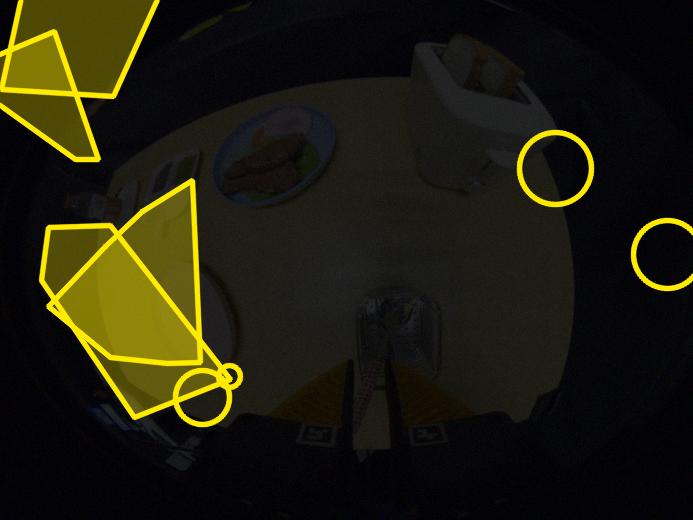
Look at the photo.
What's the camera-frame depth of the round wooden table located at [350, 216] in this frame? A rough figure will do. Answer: 31 cm
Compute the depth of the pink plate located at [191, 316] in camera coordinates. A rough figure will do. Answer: 33 cm
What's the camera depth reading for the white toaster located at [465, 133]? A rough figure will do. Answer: 15 cm
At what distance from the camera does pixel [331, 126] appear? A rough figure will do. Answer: 28 cm
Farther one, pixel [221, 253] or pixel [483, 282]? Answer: Pixel [221, 253]
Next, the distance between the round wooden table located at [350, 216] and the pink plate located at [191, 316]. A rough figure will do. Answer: 33 cm
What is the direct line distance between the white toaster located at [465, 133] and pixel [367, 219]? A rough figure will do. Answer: 18 cm
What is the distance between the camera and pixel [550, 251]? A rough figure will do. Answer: 26 cm
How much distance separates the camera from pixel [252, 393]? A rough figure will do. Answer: 31 cm
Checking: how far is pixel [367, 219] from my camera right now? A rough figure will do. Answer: 30 cm
